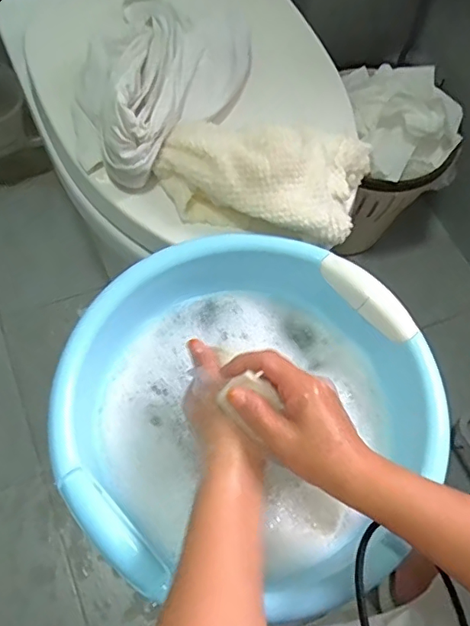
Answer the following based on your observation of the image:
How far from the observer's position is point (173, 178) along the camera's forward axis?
557 mm

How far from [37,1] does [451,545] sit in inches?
30.45

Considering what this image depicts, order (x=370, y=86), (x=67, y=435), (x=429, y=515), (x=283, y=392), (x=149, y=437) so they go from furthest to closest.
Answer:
(x=370, y=86), (x=149, y=437), (x=67, y=435), (x=283, y=392), (x=429, y=515)

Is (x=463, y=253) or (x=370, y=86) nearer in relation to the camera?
(x=370, y=86)

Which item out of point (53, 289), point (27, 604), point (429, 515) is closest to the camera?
point (429, 515)

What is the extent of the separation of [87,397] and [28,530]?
447mm

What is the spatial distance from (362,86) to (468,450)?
0.61 metres

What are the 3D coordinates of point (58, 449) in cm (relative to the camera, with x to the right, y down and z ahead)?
(-14.8, 11.5, 43.2)

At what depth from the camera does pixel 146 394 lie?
52.6cm

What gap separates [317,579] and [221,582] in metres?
0.14

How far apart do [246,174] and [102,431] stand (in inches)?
11.13

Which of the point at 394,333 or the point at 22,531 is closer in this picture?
the point at 394,333

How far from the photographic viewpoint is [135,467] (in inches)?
19.26

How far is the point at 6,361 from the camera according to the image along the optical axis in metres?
0.92

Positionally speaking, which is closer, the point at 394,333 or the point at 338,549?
the point at 338,549

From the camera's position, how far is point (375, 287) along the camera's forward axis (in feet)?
1.71

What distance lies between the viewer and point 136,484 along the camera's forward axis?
0.48 metres

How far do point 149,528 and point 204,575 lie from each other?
0.15m

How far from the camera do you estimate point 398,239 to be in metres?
1.09

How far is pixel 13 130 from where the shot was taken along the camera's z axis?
1016 millimetres

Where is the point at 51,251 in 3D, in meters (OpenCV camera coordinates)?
(-0.381, -0.127, 1.099)

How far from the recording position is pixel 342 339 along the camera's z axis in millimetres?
570

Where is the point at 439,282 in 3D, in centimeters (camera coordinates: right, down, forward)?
(41.3, -6.0, 108.0)
